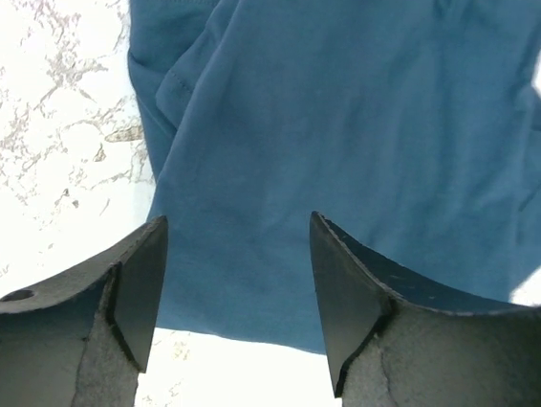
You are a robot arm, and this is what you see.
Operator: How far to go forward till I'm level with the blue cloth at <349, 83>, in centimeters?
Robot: 10.2
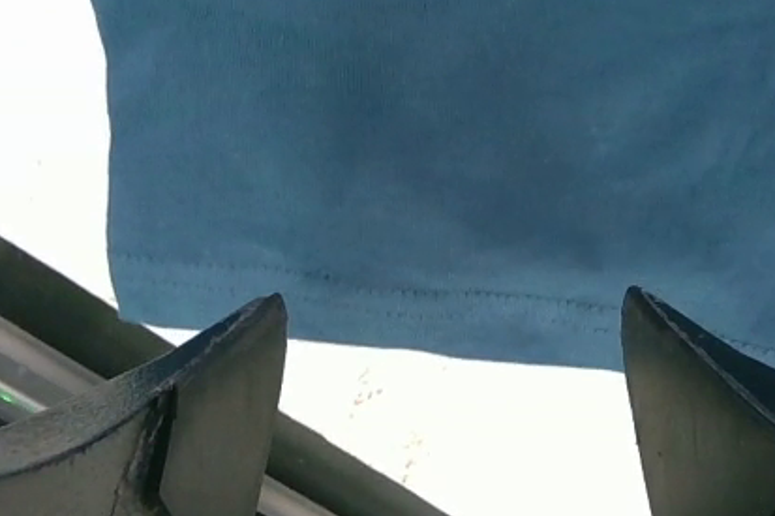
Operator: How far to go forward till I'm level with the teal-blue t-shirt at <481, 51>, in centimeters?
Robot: 4.1
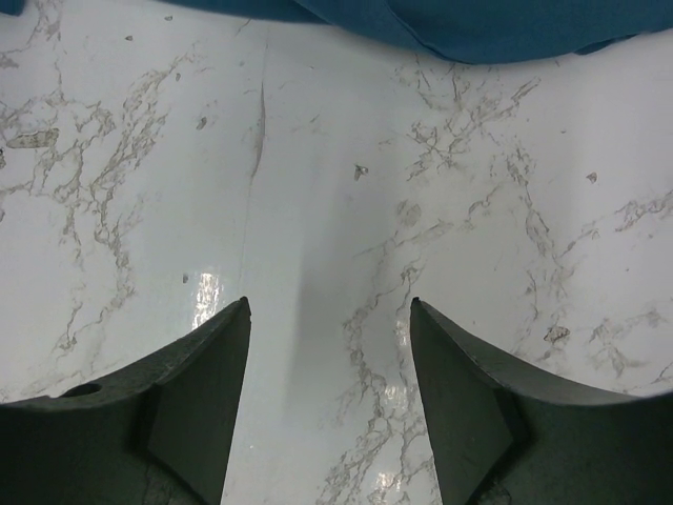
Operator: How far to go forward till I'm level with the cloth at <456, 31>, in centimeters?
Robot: 13.6
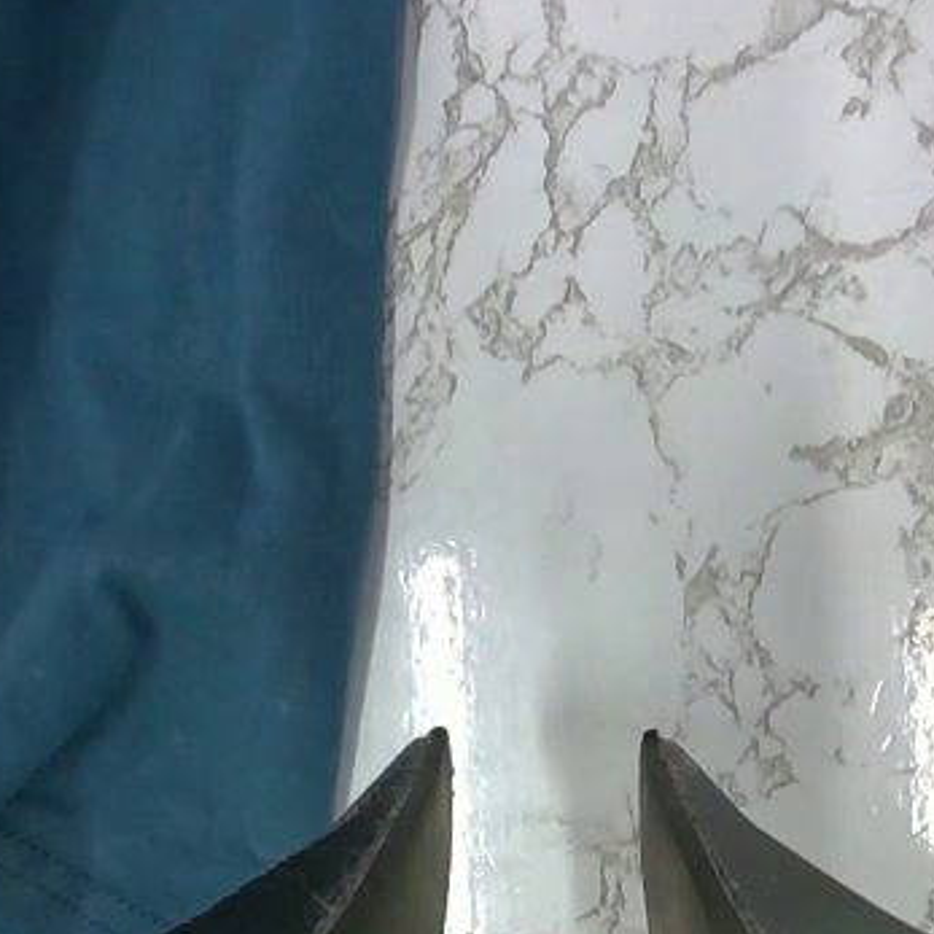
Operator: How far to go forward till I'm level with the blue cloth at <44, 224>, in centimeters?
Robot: 9.6
